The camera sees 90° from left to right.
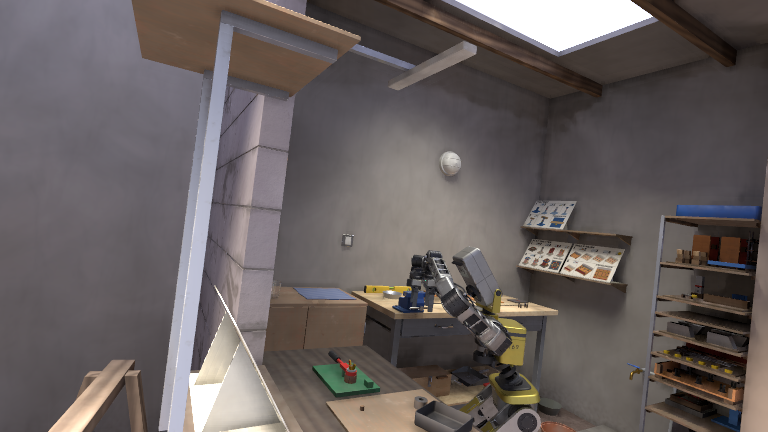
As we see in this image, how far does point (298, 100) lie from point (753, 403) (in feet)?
10.189

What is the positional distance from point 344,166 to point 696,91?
2.535 m

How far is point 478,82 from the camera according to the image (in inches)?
130.98

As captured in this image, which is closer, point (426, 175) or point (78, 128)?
point (78, 128)

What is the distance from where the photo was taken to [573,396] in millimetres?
3246

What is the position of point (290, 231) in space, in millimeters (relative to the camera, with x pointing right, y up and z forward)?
(-625, -104, 2580)

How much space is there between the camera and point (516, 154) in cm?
358.8

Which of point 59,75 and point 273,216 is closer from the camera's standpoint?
point 273,216

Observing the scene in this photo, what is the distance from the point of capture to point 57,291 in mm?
1997

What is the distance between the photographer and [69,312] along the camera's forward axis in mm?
2025

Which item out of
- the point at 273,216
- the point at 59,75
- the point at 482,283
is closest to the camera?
the point at 273,216

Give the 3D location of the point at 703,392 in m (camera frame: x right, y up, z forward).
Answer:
(1.828, -1.010, 2.210)

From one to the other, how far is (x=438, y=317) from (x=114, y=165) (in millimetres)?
2052

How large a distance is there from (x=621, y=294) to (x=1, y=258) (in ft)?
12.797

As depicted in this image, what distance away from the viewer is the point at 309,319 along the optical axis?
7.166 feet

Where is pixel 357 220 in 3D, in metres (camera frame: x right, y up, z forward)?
(-0.193, -0.033, 2.818)

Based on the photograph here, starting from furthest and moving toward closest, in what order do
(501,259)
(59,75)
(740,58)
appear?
(501,259) → (740,58) → (59,75)

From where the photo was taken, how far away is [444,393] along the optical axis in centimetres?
270.6

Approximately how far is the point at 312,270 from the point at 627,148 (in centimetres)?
264.0

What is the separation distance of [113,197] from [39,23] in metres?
0.908

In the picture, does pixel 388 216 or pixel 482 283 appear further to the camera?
pixel 388 216

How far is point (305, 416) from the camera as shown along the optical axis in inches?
45.27

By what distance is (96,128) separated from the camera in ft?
6.719
